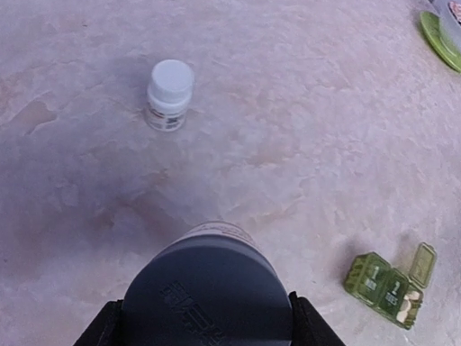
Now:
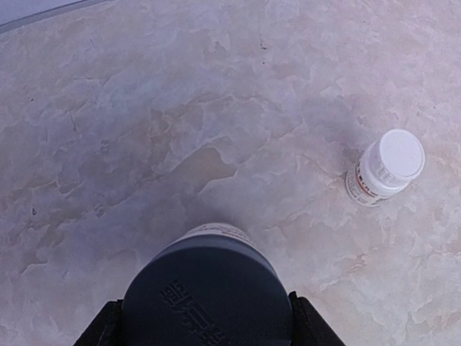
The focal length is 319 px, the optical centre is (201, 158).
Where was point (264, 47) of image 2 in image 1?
[85, 24]
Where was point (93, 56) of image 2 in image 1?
out of view
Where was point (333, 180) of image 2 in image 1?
[135, 115]
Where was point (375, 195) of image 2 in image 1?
[163, 114]
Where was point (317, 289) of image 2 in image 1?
[128, 198]
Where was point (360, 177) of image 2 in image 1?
[148, 103]
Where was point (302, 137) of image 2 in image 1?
[109, 86]
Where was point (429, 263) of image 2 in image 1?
[231, 174]
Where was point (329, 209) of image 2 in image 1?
[132, 136]
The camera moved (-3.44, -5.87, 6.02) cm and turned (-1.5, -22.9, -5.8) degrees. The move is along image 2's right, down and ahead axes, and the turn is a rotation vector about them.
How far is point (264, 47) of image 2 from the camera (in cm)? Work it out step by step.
In image 1: (85, 24)
Lens distortion: too large to triangulate
Estimated depth ≈ 24.8 cm
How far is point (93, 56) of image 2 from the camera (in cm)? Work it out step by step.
In image 1: out of view, so can't triangulate
Estimated depth ≈ 26.8 cm
